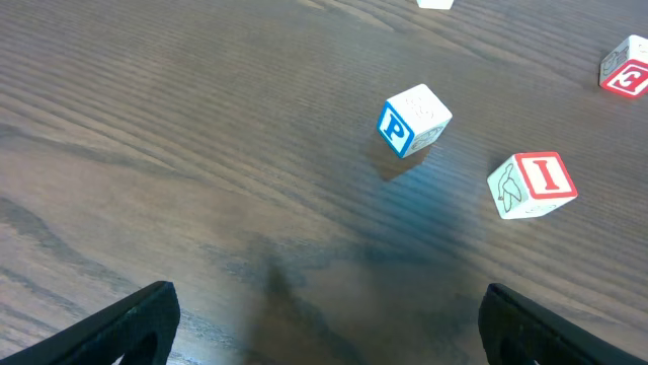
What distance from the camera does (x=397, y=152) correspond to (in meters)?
0.213

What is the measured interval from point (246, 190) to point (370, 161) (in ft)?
0.261

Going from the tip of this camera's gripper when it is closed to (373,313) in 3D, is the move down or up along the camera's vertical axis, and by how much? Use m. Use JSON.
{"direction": "down", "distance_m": 0.035}

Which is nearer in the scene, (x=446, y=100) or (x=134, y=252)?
(x=134, y=252)

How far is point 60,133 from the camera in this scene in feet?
0.663

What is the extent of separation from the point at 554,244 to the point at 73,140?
0.301m

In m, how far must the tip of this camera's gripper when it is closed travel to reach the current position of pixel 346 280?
0.086

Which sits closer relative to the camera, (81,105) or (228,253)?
(228,253)

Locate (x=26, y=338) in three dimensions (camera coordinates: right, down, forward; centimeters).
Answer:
(-14.0, 7.2, 15.2)

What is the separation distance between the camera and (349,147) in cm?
21.6

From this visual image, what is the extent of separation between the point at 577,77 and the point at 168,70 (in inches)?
12.65

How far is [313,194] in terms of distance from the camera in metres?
0.199

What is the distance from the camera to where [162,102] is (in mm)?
219

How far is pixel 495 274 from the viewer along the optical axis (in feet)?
0.613

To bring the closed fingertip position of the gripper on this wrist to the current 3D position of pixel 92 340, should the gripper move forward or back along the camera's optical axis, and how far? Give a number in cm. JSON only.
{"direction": "back", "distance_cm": 3.2}

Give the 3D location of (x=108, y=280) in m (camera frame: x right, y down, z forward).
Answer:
(-0.112, 0.050, 0.167)

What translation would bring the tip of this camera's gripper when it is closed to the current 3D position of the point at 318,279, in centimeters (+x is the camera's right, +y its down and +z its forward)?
(-0.3, 1.8, 8.2)

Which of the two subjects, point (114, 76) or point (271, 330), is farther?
point (114, 76)

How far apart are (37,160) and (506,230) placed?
28.4cm

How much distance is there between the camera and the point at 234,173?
0.201 metres

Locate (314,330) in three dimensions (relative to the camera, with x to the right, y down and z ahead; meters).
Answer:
(-0.006, 0.074, 0.166)

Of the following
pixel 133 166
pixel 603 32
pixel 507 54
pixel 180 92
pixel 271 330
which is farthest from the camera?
pixel 603 32

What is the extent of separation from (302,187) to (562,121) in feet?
0.664

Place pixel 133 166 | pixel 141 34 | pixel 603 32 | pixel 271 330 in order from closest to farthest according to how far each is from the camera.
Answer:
pixel 271 330, pixel 133 166, pixel 141 34, pixel 603 32

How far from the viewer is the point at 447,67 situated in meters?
0.259

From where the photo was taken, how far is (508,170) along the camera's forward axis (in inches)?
7.59

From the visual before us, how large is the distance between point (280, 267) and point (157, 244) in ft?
0.223
